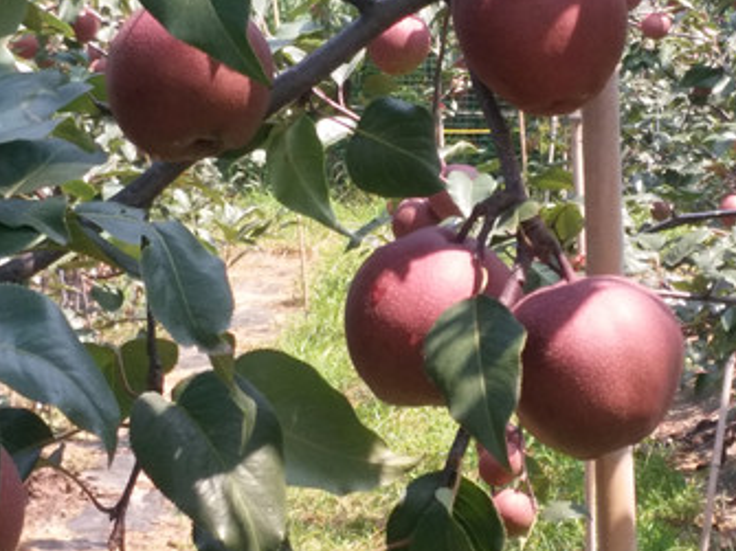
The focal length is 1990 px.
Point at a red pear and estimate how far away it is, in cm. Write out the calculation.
Pixel: (596, 365)
Endpoints: (574, 455), (618, 277)
Size in the image = √((618 − 574)² + (455 − 277)²) = 183 px
Real size ≈ 8.1 cm
Distance = focal length × real size / size in the image = 1990 × 8.1 / 183 = 88.1 cm
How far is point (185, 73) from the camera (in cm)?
87.5
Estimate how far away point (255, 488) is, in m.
0.846
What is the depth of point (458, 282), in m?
0.890
